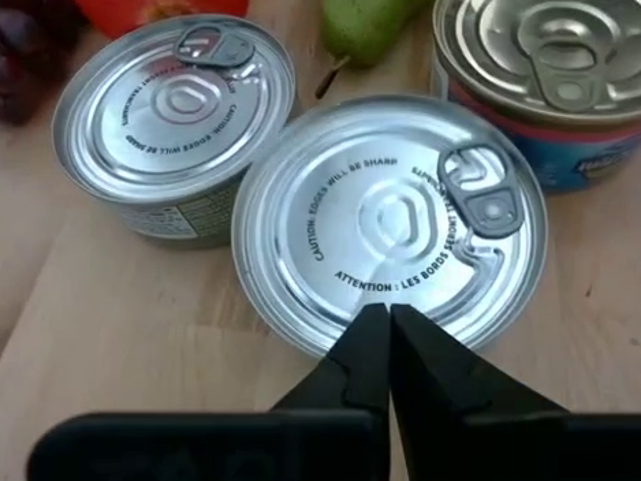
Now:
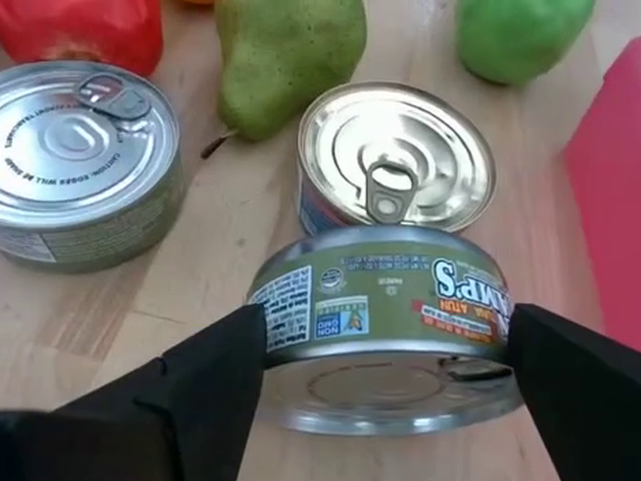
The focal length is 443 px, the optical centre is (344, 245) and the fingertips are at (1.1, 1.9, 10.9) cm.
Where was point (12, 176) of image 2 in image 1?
[137, 153]
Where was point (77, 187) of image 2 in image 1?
[202, 150]
